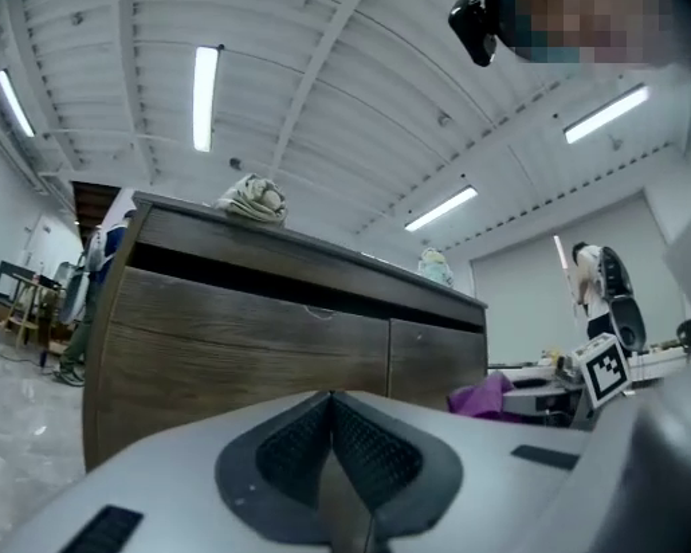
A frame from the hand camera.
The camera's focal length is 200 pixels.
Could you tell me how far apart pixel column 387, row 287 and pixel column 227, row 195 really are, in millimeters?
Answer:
277 mm
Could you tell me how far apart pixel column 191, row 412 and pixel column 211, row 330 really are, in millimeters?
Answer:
90 mm
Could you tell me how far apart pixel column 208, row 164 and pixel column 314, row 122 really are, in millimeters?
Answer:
1612 mm
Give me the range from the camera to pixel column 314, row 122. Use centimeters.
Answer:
192.6 cm
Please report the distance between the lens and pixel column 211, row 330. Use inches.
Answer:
7.2 in
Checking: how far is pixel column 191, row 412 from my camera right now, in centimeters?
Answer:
14.4 cm
